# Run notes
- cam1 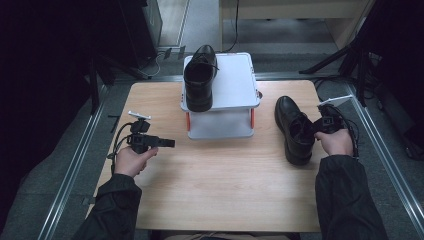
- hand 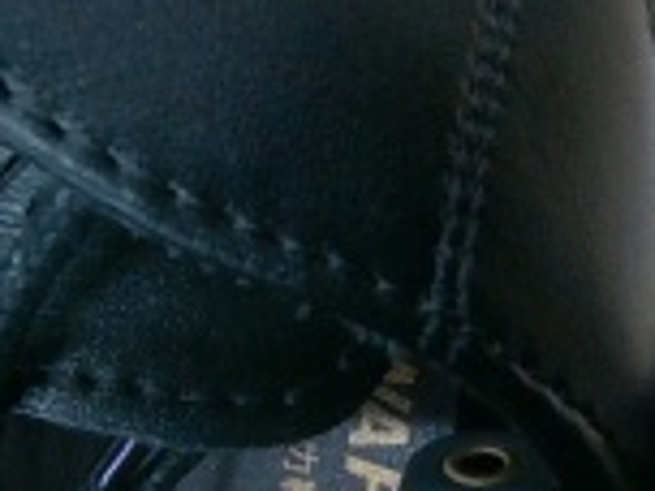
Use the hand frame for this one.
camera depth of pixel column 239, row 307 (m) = 0.066
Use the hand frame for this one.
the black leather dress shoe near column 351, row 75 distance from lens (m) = 0.064
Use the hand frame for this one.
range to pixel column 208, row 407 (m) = 0.064
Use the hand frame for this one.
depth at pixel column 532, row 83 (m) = 0.072
